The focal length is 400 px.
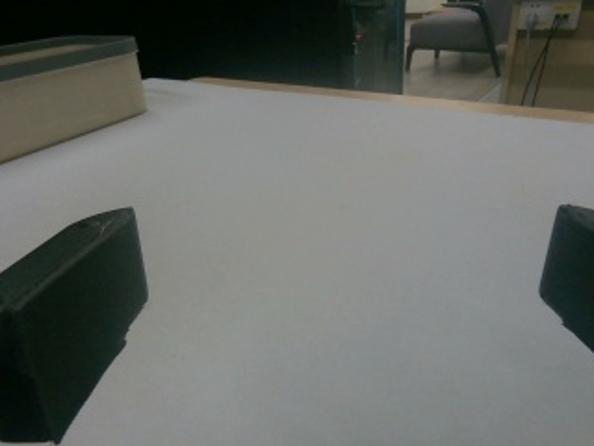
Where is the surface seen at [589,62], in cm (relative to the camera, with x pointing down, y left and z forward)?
(-50.7, -92.2, 122.4)

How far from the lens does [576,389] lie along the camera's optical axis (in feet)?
0.470

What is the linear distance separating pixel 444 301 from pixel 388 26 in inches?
76.11

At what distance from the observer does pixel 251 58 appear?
4.896 ft

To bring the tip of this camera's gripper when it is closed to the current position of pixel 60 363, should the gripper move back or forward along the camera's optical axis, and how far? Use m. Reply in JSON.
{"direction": "back", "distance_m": 0.045}

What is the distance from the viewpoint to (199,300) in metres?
0.215

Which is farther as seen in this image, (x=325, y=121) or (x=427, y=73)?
(x=427, y=73)

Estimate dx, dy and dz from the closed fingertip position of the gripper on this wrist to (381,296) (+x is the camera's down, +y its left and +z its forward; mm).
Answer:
(30, -29, 87)

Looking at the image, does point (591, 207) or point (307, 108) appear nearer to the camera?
point (591, 207)

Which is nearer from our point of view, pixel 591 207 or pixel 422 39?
pixel 591 207

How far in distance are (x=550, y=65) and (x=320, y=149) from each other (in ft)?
4.280

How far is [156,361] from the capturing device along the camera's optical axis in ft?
0.599

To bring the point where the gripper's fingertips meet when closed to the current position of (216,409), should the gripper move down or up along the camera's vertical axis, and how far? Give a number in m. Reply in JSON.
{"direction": "down", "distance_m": 0.066}

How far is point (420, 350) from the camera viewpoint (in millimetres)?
168

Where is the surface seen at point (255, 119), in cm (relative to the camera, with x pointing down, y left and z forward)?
(-12.0, 4.8, 47.2)

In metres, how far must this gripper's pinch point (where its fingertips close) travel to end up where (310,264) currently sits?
0.118

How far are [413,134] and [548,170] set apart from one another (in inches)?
4.98

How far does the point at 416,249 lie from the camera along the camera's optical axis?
227 millimetres

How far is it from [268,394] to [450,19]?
3.238 meters

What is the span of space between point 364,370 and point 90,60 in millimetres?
461

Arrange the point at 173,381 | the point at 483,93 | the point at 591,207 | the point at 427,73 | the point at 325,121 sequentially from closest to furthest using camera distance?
1. the point at 173,381
2. the point at 591,207
3. the point at 325,121
4. the point at 483,93
5. the point at 427,73

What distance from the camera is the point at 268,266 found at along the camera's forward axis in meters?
0.232

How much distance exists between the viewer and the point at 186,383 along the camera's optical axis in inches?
6.69

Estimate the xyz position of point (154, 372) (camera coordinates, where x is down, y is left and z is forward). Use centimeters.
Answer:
(6.5, 6.1, 17.7)

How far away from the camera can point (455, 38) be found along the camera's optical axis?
2.863 meters

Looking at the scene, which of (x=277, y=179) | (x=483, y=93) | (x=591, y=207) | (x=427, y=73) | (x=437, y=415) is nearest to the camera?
(x=437, y=415)

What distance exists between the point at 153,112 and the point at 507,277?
0.492 metres
